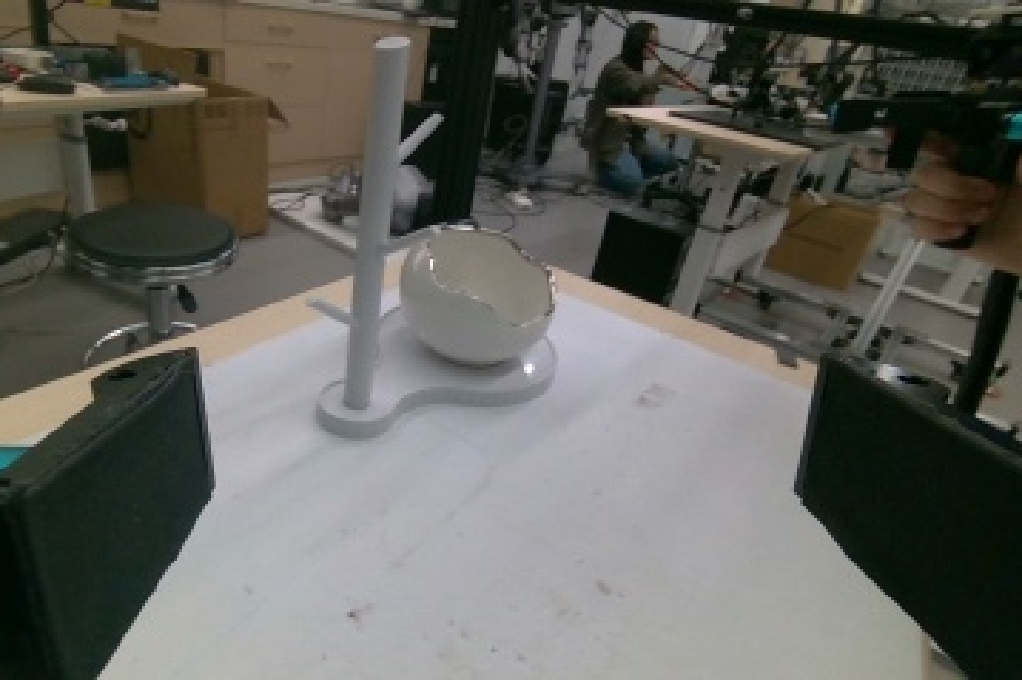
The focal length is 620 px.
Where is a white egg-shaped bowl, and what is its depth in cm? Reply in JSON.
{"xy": [473, 320], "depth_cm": 48.4}
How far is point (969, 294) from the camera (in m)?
2.996
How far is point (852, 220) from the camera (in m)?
2.666
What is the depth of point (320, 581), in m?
0.335
